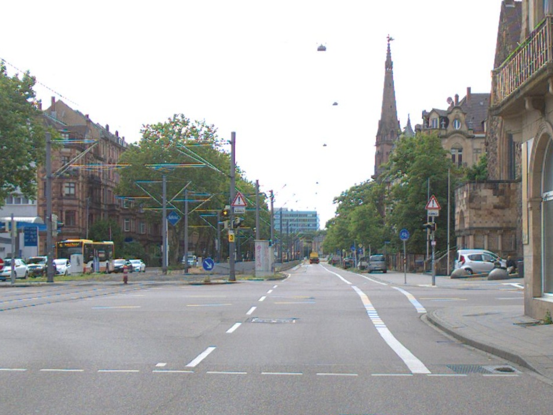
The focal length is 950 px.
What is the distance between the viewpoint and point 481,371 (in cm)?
1223

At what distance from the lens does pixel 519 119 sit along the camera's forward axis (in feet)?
72.4

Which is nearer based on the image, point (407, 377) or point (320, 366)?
point (407, 377)

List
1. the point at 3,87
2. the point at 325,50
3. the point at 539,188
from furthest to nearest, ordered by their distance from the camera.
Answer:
the point at 3,87 > the point at 325,50 > the point at 539,188

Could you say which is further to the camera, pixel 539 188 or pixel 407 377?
pixel 539 188

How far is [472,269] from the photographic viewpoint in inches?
2498

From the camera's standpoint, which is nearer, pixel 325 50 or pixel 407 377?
pixel 407 377

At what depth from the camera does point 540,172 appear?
20759 millimetres

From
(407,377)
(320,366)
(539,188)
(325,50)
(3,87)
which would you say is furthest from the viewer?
(3,87)

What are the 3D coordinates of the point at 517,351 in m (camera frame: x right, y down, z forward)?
(3.60, 2.05, 13.94)

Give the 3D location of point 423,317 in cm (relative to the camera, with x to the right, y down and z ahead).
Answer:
(376, 266, 2396)

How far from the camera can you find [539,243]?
20.8m

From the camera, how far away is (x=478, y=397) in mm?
9816

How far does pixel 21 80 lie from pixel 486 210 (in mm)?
39397

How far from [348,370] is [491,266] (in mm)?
52785

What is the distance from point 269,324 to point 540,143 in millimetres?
7120

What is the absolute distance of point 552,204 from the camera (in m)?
20.8

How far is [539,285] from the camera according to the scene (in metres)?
20.7

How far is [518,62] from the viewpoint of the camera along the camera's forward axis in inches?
796

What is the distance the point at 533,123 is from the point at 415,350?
7377 mm

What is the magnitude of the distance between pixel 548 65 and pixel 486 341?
5.07 meters

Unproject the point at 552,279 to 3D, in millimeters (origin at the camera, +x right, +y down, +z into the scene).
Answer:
(6126, 1517, 20727)

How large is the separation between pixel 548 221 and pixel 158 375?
39.0 feet
